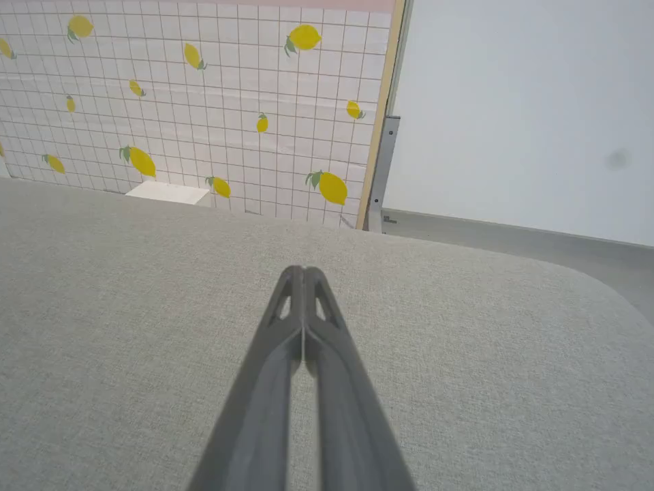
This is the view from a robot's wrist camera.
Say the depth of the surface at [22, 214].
Approximately 39.3 cm.

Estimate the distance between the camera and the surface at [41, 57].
Approximately 85.0 cm.

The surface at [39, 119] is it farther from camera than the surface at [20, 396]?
Yep.

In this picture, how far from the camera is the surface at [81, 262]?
Approximately 32.5 cm.

